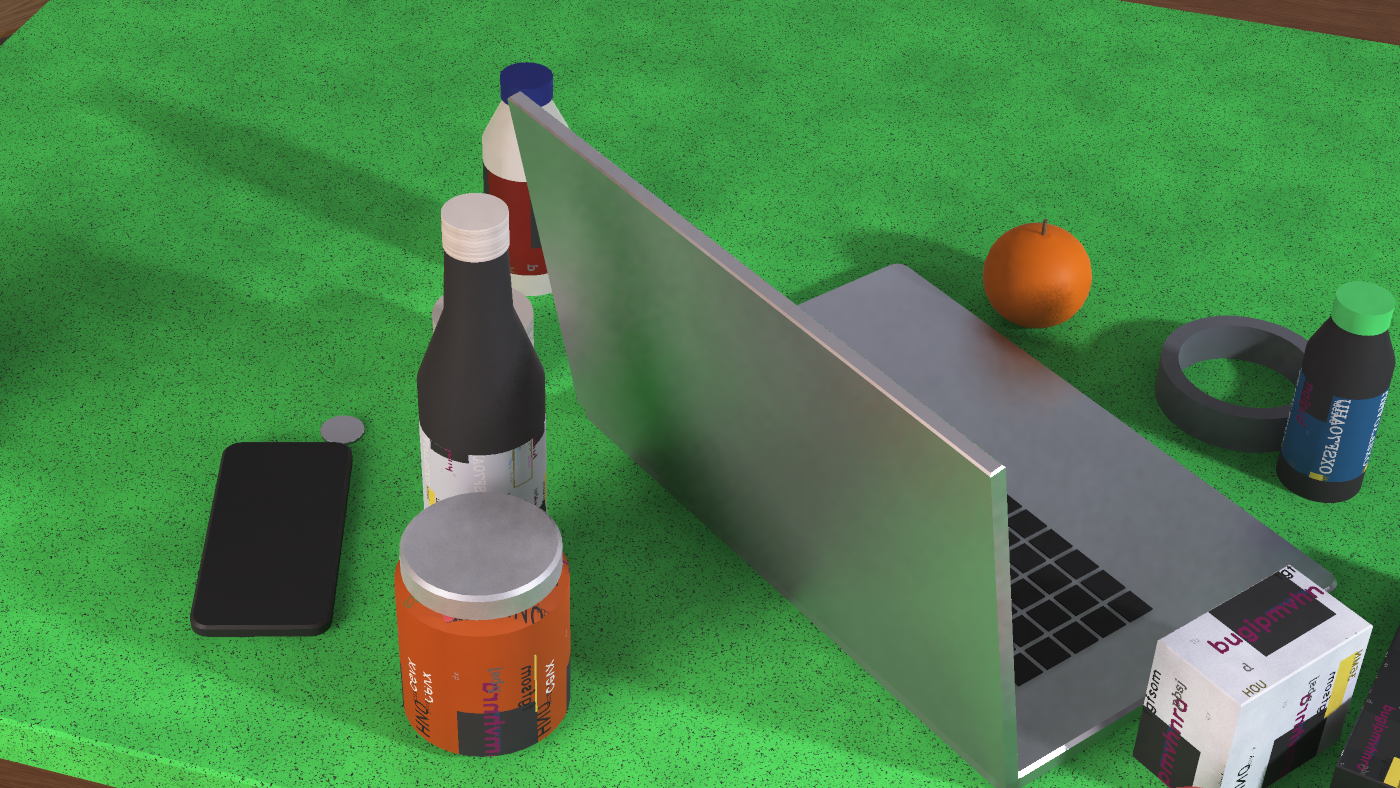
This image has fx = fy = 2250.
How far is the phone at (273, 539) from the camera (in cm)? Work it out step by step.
True size ≈ 7.1 cm
Edges: (207, 531), (341, 548)
Size in the image = √((341 − 207)² + (548 − 531)²) = 135 px
Distance = focal length × true size / size in the image = 2250 × 7.1 / 135 = 118.3 cm
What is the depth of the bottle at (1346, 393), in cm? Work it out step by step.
True size ≈ 4.6 cm
Edges: (1298, 380), (1384, 403)
Size in the image = √((1384 − 1298)² + (403 − 380)²) = 89 px
Distance = focal length × true size / size in the image = 2250 × 4.6 / 89 = 116.3 cm
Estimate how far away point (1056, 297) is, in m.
1.298
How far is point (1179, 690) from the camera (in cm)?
102.0
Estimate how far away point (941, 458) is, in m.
0.916
